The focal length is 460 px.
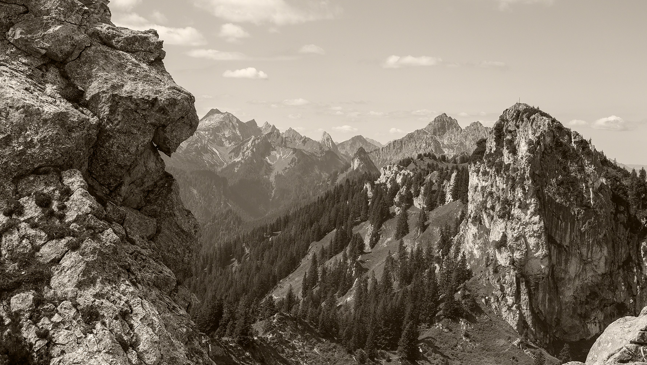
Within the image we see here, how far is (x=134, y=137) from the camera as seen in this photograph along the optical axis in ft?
119

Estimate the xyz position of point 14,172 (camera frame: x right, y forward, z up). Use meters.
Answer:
(-19.40, 30.44, 0.59)

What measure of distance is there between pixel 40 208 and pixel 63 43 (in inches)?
544

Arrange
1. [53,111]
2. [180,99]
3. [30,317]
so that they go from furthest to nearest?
[180,99], [53,111], [30,317]

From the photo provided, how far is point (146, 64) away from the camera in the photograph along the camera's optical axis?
39.6 meters

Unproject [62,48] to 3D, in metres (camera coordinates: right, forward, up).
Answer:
(-19.59, 36.33, 10.07)

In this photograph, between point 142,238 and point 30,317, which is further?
point 142,238

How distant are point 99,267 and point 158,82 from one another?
16376 mm

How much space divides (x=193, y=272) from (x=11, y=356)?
717 inches

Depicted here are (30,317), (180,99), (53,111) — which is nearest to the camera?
(30,317)

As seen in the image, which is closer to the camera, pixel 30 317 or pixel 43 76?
pixel 30 317

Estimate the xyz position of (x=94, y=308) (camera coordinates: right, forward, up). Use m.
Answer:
(-12.89, 26.84, -7.17)

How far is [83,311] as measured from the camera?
26.7 m

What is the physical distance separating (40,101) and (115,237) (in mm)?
10472

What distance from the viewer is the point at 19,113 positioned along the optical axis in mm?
30722

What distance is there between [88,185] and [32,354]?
1190 cm

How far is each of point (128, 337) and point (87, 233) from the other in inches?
292

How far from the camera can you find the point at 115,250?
30.0m

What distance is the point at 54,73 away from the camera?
118 ft

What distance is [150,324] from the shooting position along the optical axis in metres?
27.4

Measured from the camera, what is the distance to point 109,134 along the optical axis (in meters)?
35.3

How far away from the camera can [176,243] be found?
1582 inches

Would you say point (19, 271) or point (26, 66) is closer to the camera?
point (19, 271)
